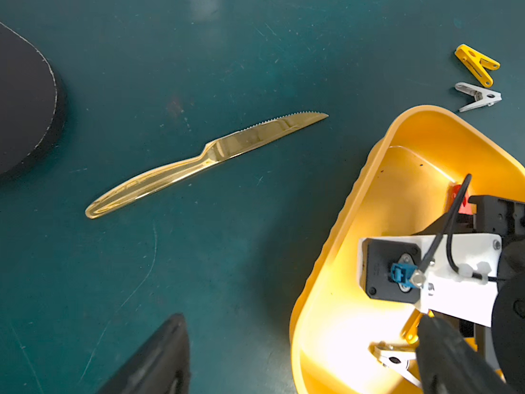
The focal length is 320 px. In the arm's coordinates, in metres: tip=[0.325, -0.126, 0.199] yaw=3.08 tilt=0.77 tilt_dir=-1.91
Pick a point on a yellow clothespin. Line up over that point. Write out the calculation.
Yellow clothespin: at (473, 59)
Going straight down, the gripper lands at: (251, 280)
Offset right in the picture ≈ 0.241 m
Offset up in the picture ≈ 0.220 m
Picture right, in the arm's axes = (cos(yaw), sin(yaw)) = (cos(3.08), sin(3.08)) = (-0.998, 0.062)
Picture up, in the arm's axes = (-sin(yaw), cos(yaw)) = (-0.062, -0.998)
Move = offset right * picture right + offset up * picture up = 0.241 * (-0.998, 0.062) + 0.220 * (-0.062, -0.998) = (-0.254, -0.205) m
New position = tip + move = (0.325, -0.126) + (-0.254, -0.205) = (0.071, -0.331) m
Length of the move = sqrt((-0.254)^2 + (-0.205)^2) = 0.326 m
Lined up to begin with (within 0.02 m)? 0.326 >= 0.02, so no
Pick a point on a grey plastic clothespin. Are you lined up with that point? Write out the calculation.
Grey plastic clothespin: at (486, 95)
Going straight down, the gripper lands at: (251, 280)
Offset right in the picture ≈ 0.255 m
Offset up in the picture ≈ 0.182 m
Picture right, in the arm's axes = (cos(yaw), sin(yaw)) = (cos(3.08), sin(3.08)) = (-0.998, 0.062)
Picture up, in the arm's axes = (-sin(yaw), cos(yaw)) = (-0.062, -0.998)
Move = offset right * picture right + offset up * picture up = 0.255 * (-0.998, 0.062) + 0.182 * (-0.062, -0.998) = (-0.266, -0.166) m
New position = tip + move = (0.325, -0.126) + (-0.266, -0.166) = (0.059, -0.292) m
Length of the move = sqrt((-0.266)^2 + (-0.166)^2) = 0.314 m
Lined up (within 0.02 m)? 0.314 >= 0.02, so no
